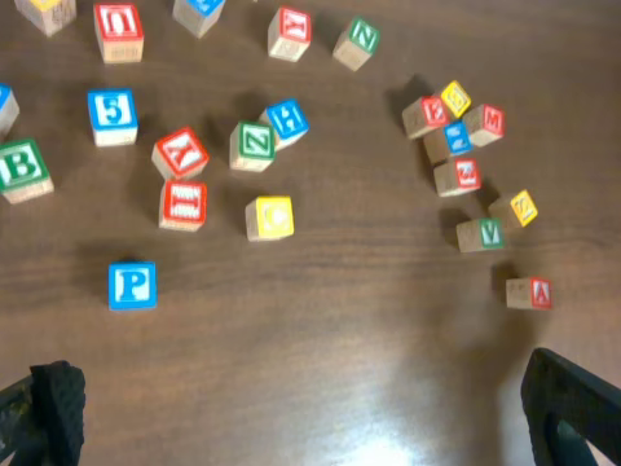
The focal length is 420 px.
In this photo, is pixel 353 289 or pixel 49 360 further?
pixel 353 289

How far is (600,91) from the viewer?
2.035 ft

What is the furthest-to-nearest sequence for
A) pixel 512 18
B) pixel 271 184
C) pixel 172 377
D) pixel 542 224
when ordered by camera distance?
pixel 512 18 > pixel 542 224 > pixel 271 184 > pixel 172 377

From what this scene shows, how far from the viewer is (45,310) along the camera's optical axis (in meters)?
0.282

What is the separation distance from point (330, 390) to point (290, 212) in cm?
15.7

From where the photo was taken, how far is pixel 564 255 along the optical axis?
52.4cm

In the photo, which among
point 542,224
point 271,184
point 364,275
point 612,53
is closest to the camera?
point 271,184

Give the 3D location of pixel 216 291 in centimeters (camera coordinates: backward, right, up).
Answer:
(-33.5, -7.6, -4.7)

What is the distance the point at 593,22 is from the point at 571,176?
271 millimetres

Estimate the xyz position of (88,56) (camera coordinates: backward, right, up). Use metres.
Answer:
(-0.323, -0.176, 0.140)

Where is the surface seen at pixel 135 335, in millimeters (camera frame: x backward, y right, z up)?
(-304, -130, -76)

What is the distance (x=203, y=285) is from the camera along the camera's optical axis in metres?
0.332

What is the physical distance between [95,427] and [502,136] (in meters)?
0.510

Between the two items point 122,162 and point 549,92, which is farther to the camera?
point 549,92

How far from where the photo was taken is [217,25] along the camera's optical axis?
0.376 metres

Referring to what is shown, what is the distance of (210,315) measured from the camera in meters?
0.330

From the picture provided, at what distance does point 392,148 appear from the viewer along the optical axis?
0.438m

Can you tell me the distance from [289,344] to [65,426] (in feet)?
0.905

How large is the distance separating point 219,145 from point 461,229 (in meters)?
0.264

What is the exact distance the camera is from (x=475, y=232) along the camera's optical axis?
435mm

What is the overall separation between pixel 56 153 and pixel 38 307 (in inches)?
4.43

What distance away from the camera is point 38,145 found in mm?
296

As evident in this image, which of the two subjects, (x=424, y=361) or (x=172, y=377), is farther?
(x=424, y=361)
